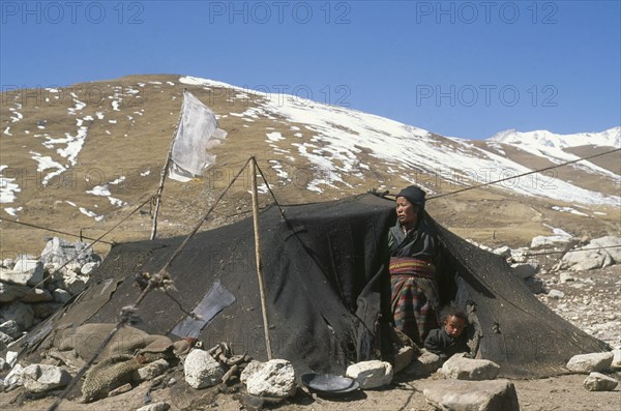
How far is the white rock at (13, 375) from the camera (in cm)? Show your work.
Edge pixels: (20, 364), (5, 387)
Physical span ≈ 28.9 cm
Span in the image = √((20 - 5)² + (387 - 364)²) = 27 px
Focal length ≈ 620 px
Depth = focal length × physical span / span in the image = 620 × 28.9 / 27 = 663.6 cm
